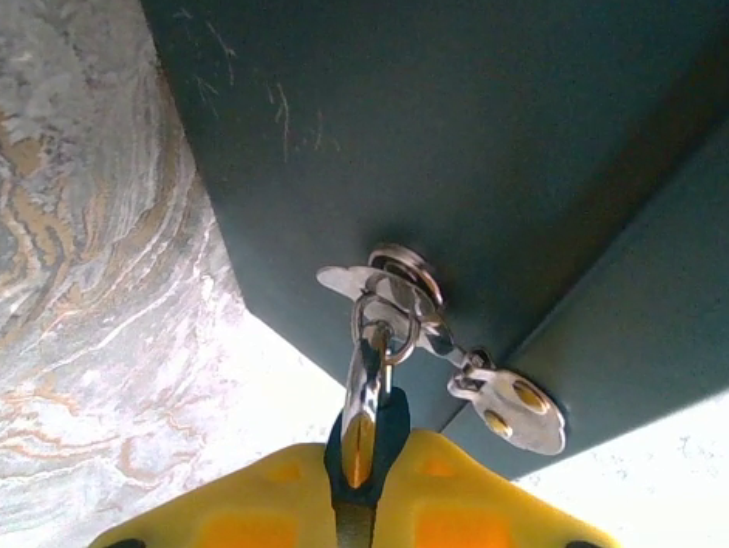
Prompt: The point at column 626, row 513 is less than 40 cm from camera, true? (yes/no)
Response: No

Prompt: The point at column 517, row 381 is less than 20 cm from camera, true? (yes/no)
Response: Yes

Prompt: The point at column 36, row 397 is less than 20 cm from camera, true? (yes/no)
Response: Yes

